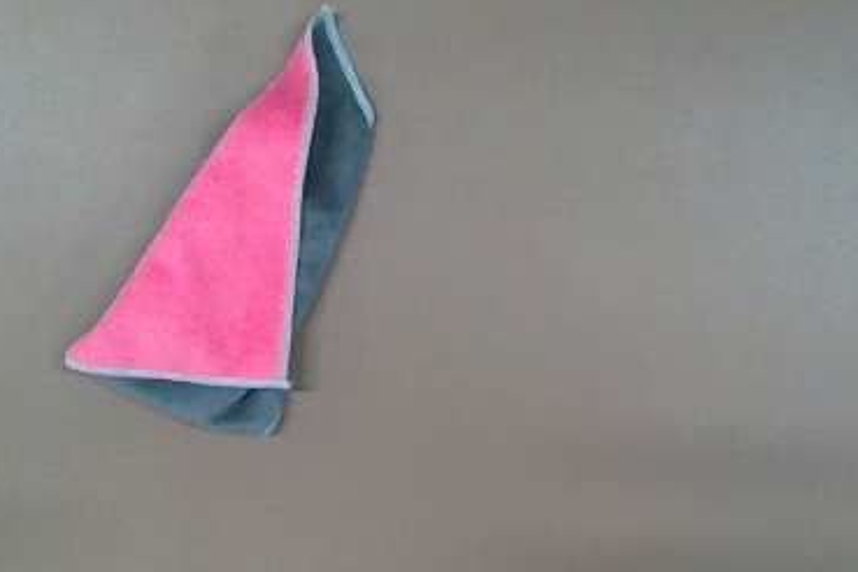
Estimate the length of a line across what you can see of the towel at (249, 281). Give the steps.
Actual size ≈ 22.6 cm
Endpoints: (158, 408), (373, 110)
Size in the image = √((373 − 158)² + (408 − 110)²) = 367 px
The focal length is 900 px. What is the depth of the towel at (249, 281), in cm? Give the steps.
Distance from the camera = focal length × actual size ÷ size in the image = 900 × 22.6 ÷ 367 = 55.4 cm
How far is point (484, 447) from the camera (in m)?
0.577
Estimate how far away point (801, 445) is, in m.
0.582
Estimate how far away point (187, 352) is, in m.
0.546
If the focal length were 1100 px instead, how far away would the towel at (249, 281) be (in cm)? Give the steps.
Distance from the camera = focal length × actual size ÷ size in the image = 1100 × 22.6 ÷ 367 = 67.7 cm
